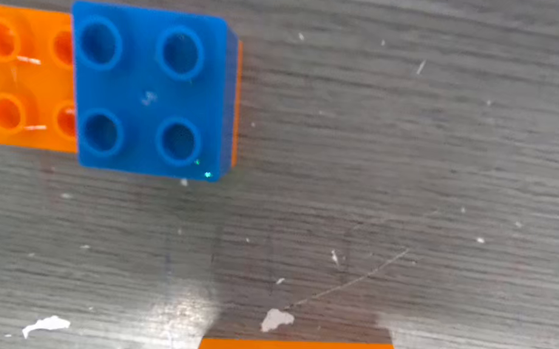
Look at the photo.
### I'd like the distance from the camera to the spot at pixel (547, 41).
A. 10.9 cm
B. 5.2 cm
A

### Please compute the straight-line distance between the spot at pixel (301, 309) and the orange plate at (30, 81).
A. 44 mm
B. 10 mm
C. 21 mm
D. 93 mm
D

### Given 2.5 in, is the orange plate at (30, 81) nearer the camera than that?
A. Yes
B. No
B

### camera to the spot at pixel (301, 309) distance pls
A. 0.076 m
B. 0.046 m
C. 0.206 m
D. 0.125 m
D

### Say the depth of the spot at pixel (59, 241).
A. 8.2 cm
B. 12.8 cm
B

